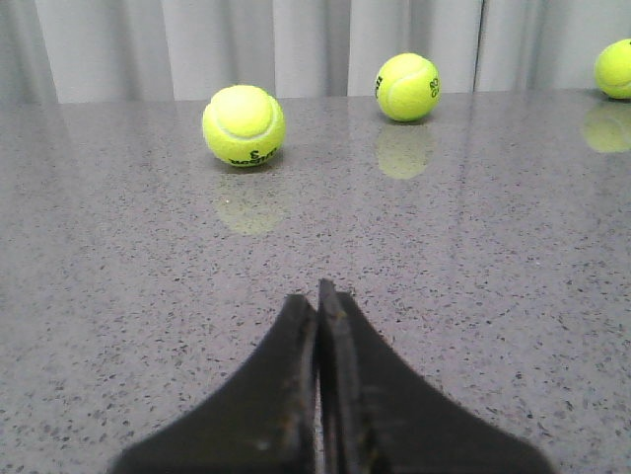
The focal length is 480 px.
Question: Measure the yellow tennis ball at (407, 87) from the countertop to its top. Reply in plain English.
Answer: The yellow tennis ball at (407, 87) stands 0.063 m high.

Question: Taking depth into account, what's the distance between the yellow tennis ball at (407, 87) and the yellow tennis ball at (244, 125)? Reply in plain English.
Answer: The Euclidean distance from the yellow tennis ball at (407, 87) to the yellow tennis ball at (244, 125) measures 0.185 m.

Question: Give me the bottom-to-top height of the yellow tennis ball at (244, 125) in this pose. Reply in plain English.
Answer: The yellow tennis ball at (244, 125) rises 0.063 m from the countertop.

